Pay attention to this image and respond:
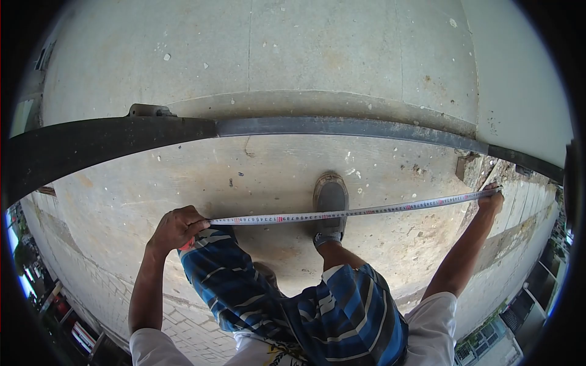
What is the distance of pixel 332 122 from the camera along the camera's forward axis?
35.1cm

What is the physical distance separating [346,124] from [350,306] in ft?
1.05

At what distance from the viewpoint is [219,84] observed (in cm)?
38.7

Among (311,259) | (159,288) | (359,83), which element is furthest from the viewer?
(311,259)

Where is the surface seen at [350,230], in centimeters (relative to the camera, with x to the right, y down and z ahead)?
(19.5, 14.5, 59.5)

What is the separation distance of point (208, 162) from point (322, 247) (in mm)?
389

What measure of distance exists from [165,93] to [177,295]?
44.13 inches

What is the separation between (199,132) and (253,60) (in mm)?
236

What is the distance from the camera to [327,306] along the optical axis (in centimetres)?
24.3

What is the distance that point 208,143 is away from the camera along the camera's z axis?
1.499 feet

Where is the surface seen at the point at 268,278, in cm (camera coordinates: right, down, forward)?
(-8.9, 35.0, 65.4)

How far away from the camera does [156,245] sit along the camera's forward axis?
295mm

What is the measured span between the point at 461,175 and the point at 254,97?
0.70 m

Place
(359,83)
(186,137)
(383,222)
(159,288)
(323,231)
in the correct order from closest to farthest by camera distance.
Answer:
(186,137), (159,288), (359,83), (323,231), (383,222)

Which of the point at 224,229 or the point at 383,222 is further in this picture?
the point at 383,222

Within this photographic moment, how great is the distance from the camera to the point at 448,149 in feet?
1.48

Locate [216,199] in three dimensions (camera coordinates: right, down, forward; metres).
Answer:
(-0.228, 0.040, 0.538)

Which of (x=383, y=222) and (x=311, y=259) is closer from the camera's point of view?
(x=383, y=222)

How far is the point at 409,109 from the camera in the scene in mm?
404

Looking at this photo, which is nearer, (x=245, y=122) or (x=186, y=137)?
(x=186, y=137)

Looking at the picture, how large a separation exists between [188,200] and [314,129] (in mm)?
448

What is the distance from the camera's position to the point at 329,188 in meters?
0.47

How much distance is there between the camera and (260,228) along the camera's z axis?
1.919 feet
